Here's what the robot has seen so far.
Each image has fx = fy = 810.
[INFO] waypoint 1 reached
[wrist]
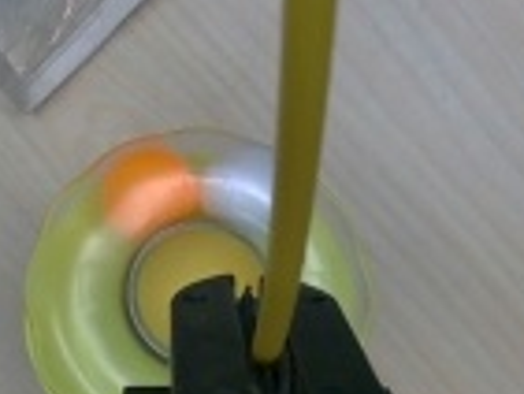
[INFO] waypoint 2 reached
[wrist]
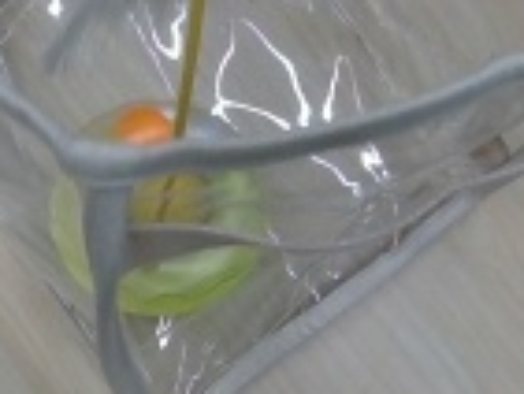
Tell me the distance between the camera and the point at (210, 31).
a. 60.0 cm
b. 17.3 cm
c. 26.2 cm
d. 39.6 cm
d
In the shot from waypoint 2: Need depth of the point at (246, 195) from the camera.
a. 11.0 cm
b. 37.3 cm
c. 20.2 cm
b
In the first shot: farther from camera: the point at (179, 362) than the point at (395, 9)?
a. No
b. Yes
a
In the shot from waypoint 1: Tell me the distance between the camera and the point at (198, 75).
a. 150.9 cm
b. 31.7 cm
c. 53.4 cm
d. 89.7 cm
b
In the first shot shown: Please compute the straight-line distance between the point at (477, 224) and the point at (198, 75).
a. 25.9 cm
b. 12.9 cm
b
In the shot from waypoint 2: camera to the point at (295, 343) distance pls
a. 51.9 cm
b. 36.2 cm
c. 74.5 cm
b
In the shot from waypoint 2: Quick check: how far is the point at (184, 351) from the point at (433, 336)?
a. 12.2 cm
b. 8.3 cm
a
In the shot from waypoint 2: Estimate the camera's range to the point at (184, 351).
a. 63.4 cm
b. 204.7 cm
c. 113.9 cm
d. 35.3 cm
d
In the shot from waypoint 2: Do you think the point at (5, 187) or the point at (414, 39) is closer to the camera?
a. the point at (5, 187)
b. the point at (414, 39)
a
